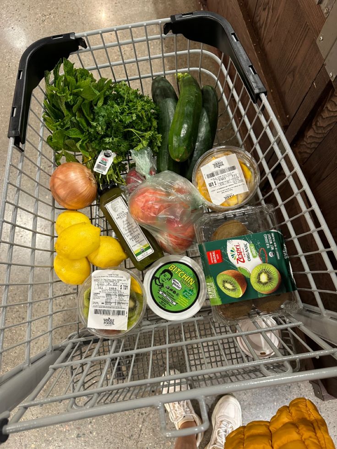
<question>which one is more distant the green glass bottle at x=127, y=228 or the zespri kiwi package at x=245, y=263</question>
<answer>My answer is the green glass bottle.</answer>
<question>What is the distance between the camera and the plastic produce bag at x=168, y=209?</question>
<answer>27.7 in, roughly.</answer>
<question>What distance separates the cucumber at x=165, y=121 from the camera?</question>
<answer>30.6 in.</answer>
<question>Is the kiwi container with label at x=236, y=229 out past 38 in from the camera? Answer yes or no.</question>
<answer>No</answer>
